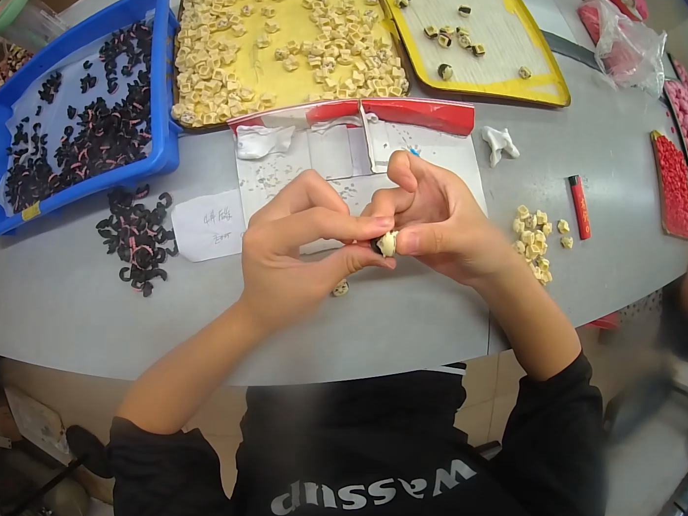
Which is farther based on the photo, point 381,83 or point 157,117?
point 381,83

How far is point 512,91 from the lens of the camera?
0.28m

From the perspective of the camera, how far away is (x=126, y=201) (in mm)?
248

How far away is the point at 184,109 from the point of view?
23.5 centimetres

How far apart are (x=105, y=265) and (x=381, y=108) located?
12.60 inches

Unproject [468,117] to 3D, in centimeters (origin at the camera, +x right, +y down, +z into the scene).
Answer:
(12.8, -13.7, 25.9)

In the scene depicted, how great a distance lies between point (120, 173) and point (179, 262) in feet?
0.35

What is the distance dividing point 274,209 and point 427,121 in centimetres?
17.8

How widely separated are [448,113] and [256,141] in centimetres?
18.5

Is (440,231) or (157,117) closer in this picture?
(440,231)

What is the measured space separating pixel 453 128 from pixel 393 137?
64mm

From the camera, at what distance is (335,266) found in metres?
0.19

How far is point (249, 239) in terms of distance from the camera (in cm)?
17.0

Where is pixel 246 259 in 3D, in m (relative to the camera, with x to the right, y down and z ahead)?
(-0.059, 0.001, 0.177)

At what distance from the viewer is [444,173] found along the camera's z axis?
20.4 cm

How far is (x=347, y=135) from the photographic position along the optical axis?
0.27 m

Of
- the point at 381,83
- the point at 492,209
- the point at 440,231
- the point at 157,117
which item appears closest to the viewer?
the point at 440,231

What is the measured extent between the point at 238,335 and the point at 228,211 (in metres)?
0.12

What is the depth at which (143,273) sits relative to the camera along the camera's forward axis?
25.3 cm

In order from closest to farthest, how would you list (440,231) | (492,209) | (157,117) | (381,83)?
(440,231)
(157,117)
(381,83)
(492,209)

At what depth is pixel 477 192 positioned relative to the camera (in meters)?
0.28

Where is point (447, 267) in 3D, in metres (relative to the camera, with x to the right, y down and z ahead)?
(0.087, 0.008, 0.242)
